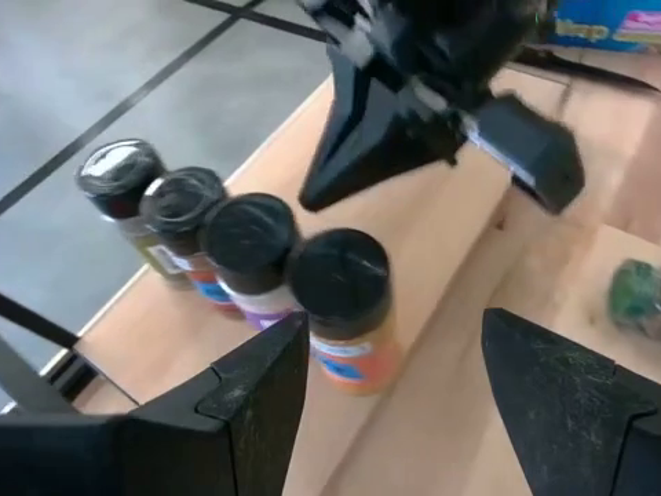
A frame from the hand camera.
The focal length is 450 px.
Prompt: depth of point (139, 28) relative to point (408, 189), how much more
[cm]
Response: Roughly 190.2 cm

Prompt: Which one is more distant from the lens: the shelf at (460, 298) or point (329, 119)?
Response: The shelf at (460, 298)

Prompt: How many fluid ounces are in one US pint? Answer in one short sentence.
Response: One US pint contains 16 US fluid ounces.

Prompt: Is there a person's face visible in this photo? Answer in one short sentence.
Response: No, there is no face visible in the photo.

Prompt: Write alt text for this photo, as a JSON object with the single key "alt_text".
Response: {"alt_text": "A black robot gripper near a row of four small black-lidded jars on a light wooden shelf, with another black gripper above them."}

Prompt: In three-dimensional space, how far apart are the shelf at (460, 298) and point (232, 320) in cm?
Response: Roughly 17.0 cm

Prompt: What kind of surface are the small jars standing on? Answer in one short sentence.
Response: They are standing on a light wooden board.

